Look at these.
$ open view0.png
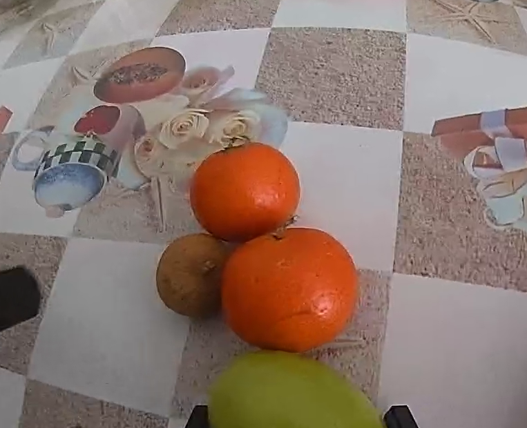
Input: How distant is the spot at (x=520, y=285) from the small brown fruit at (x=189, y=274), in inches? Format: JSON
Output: {"estimate_in": 4.5}
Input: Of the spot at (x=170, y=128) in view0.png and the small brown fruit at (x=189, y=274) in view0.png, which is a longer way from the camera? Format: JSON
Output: {"estimate": "spot at (x=170, y=128) in view0.png"}
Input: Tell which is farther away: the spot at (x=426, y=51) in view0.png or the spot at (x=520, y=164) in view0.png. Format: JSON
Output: {"estimate": "spot at (x=426, y=51) in view0.png"}
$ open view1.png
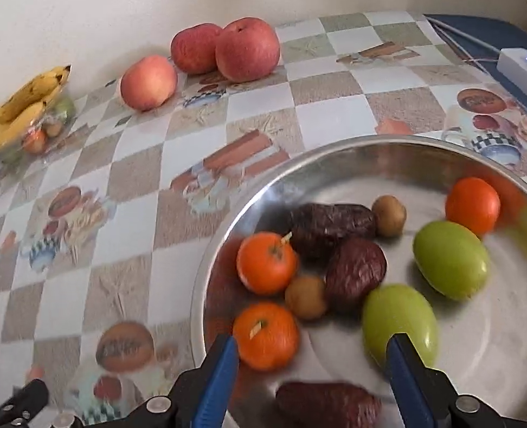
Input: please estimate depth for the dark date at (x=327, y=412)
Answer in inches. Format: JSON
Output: {"estimate_in": 5.2}
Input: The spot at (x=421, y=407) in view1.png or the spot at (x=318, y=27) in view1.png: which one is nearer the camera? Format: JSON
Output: {"estimate": "spot at (x=421, y=407) in view1.png"}
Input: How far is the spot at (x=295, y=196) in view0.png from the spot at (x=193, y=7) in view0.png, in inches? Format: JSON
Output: {"estimate_in": 6.5}
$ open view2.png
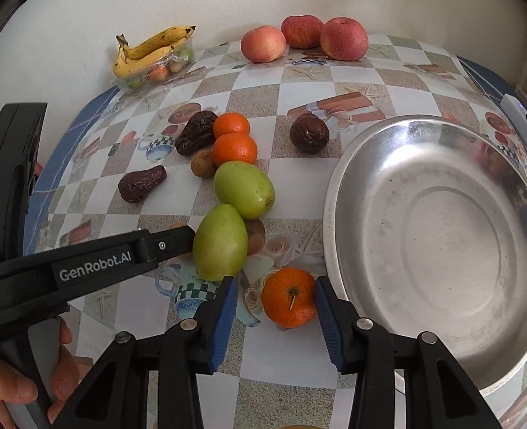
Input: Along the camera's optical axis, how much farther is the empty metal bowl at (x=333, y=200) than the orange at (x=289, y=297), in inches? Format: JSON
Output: {"estimate_in": 0.8}
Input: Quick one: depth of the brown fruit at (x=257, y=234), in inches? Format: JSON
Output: {"estimate_in": 7.0}
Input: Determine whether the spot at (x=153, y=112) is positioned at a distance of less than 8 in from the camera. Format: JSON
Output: {"estimate": false}
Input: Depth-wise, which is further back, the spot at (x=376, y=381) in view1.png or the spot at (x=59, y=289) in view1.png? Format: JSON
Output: {"estimate": "spot at (x=59, y=289) in view1.png"}
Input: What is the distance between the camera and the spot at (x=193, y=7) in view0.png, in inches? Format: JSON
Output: {"estimate_in": 9.4}
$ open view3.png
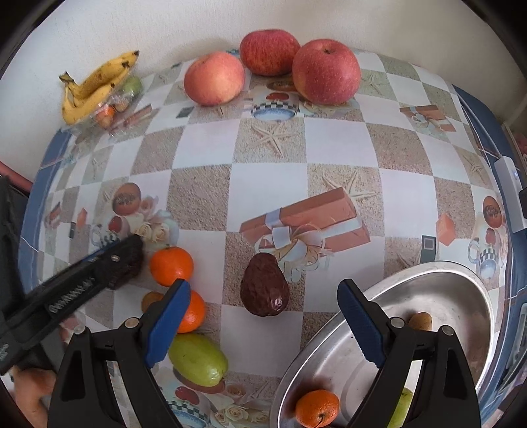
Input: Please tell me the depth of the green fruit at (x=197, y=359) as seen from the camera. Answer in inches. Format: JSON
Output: {"estimate_in": 4.6}
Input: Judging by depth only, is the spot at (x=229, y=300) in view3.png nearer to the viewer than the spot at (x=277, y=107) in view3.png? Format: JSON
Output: {"estimate": true}
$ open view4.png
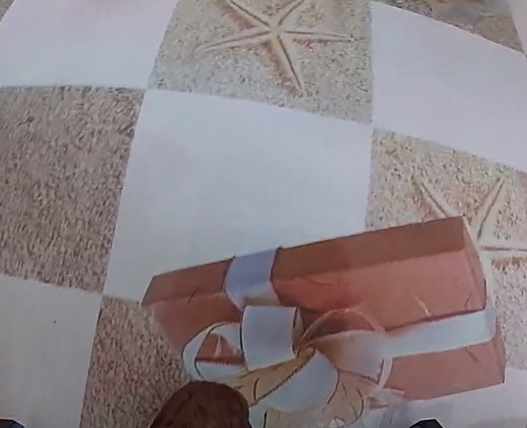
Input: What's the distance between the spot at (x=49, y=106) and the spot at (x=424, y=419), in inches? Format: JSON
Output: {"estimate_in": 5.7}
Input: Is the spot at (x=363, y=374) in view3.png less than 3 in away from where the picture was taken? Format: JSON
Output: {"estimate": false}
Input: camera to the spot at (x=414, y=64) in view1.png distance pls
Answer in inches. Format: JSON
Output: {"estimate_in": 13.2}
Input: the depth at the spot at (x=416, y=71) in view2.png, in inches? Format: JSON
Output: {"estimate_in": 9.6}
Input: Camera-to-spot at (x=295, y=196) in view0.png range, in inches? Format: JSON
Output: {"estimate_in": 5.5}
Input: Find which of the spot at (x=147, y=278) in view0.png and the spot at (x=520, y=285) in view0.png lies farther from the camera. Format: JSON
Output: {"estimate": "spot at (x=147, y=278) in view0.png"}
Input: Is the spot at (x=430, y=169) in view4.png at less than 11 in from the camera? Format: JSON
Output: {"estimate": true}
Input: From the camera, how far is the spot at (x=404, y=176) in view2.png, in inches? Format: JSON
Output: {"estimate_in": 6.7}
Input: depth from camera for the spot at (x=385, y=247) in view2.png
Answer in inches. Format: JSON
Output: {"estimate_in": 5.8}
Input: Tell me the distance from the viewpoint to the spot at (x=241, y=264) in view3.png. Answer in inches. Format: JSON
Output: {"estimate_in": 6.5}
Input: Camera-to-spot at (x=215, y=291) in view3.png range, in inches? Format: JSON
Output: {"estimate_in": 6.4}
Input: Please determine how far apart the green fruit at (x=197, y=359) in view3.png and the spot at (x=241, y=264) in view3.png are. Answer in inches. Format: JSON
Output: {"estimate_in": 3.3}
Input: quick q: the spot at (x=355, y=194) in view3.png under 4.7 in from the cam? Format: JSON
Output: {"estimate": false}
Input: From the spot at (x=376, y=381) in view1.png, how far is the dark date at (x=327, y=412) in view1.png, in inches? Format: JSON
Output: {"estimate_in": 1.7}
